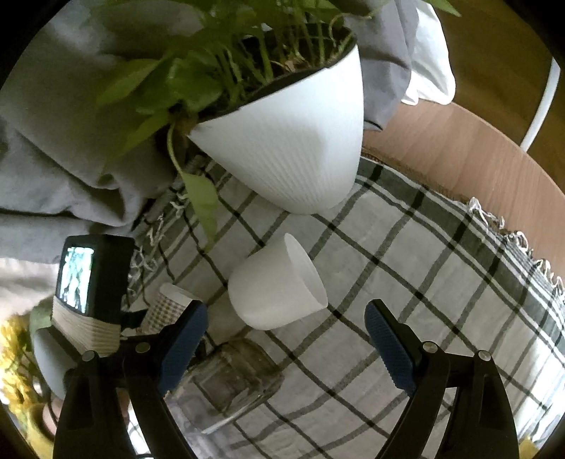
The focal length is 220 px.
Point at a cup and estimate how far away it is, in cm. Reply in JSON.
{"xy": [277, 287], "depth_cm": 14.9}
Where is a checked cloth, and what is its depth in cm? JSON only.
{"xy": [406, 246], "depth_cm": 17.7}
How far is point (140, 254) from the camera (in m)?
0.268
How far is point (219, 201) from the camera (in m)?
0.273
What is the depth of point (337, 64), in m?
0.077
